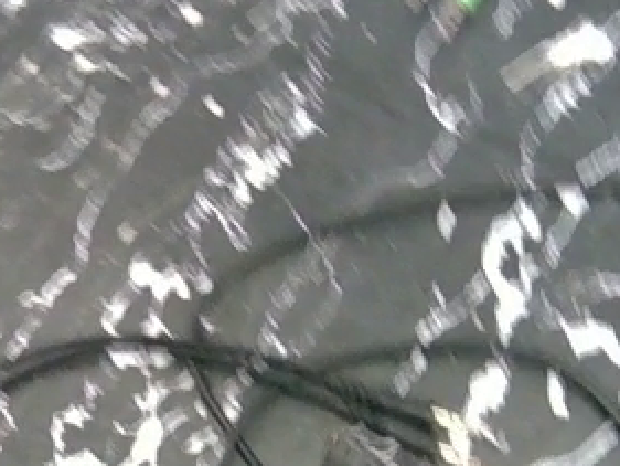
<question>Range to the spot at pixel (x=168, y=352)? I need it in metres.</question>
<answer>about 0.339 metres</answer>
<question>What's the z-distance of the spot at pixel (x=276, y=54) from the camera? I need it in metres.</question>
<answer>about 0.390 metres</answer>
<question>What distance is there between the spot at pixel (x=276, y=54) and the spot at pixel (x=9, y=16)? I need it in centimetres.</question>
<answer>about 13.2 centimetres</answer>
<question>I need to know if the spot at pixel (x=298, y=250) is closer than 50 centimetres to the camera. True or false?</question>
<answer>true</answer>
